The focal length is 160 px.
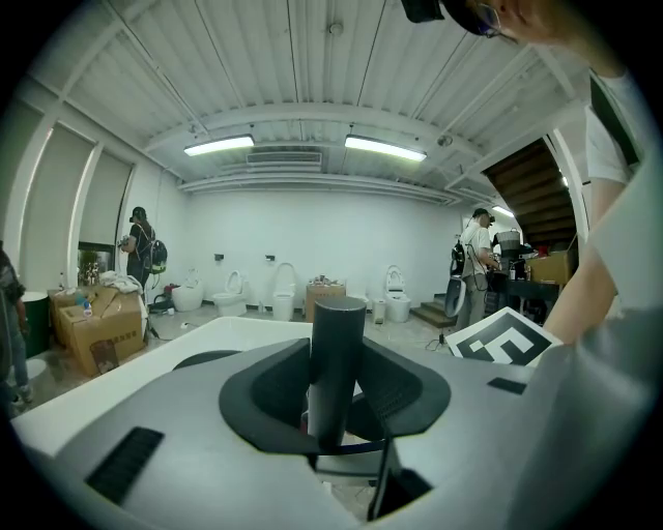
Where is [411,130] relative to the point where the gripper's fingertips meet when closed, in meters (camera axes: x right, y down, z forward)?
(1.127, -1.966, 1.649)

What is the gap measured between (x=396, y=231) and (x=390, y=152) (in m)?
1.881

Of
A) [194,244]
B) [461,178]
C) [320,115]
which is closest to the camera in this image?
[320,115]

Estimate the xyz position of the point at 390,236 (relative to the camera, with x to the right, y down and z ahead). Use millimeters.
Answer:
(1316, -582, 3552)

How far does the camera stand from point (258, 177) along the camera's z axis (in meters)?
2.814

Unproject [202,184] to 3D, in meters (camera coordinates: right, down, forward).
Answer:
(-2.990, -1.741, 2.728)

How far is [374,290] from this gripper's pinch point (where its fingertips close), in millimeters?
3558

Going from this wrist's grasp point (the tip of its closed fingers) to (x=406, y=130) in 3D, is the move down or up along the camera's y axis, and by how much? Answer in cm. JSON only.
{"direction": "up", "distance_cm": 196.5}

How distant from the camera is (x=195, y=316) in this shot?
237.5cm

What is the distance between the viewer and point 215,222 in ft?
10.314

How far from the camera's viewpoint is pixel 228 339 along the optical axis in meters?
0.733

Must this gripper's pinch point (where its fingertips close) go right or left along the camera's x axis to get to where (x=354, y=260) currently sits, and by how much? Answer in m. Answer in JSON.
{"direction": "right", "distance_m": 0.451}

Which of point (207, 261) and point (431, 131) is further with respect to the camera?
point (207, 261)

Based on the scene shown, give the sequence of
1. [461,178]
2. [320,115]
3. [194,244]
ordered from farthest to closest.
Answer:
1. [194,244]
2. [461,178]
3. [320,115]

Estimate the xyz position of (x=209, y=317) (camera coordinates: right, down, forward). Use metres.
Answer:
(-2.419, 1.096, 2.484)

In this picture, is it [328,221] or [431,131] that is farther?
[328,221]

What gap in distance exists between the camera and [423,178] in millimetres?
3276

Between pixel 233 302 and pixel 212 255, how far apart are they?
1.410 meters

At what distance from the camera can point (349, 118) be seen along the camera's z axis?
5.542ft

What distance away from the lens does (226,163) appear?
272.0 centimetres

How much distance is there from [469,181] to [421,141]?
1804mm

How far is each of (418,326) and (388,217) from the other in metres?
2.478

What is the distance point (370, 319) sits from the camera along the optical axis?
3086 mm

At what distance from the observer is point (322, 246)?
3385 millimetres

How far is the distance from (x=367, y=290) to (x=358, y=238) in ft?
3.900

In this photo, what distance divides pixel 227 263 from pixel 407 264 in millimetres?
4224

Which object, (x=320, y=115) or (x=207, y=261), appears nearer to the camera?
(x=320, y=115)
